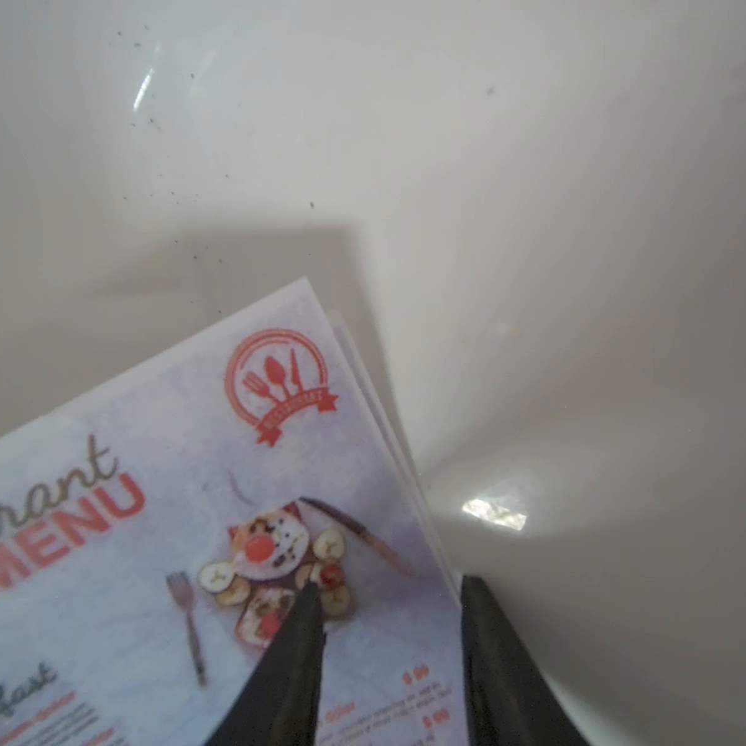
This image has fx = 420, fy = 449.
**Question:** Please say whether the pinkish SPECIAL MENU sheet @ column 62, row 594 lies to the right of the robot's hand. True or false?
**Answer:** false

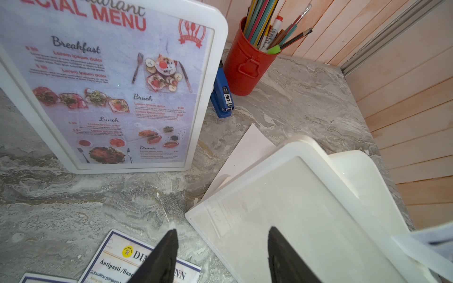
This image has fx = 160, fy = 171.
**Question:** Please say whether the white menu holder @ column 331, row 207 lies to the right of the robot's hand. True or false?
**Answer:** true

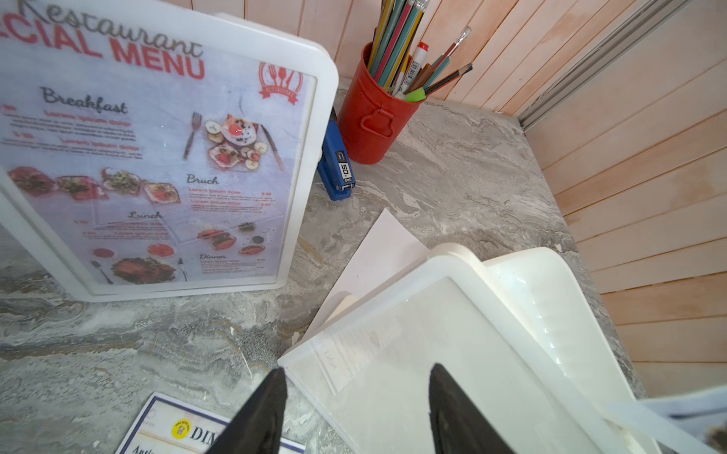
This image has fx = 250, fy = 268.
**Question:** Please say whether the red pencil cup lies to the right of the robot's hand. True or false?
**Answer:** true

